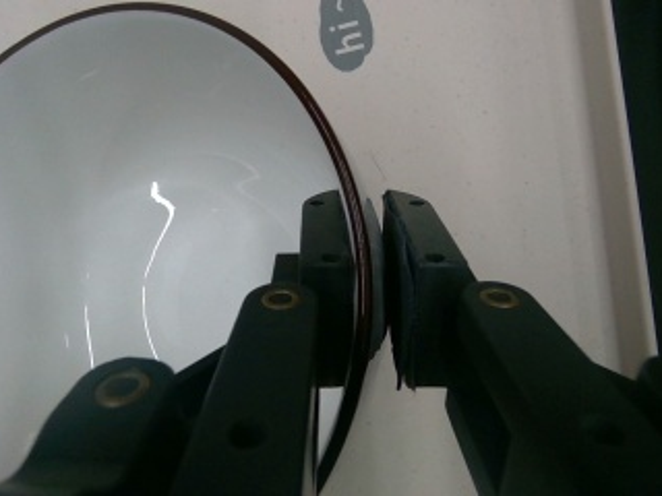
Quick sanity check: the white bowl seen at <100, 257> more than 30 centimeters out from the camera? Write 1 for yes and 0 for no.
0
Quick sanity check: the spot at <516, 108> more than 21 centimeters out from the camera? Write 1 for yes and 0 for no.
0
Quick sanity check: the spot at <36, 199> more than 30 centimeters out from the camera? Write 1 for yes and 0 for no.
0
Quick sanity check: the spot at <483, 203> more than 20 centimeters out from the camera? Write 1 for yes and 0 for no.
0
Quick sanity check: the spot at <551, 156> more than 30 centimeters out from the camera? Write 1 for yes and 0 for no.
0
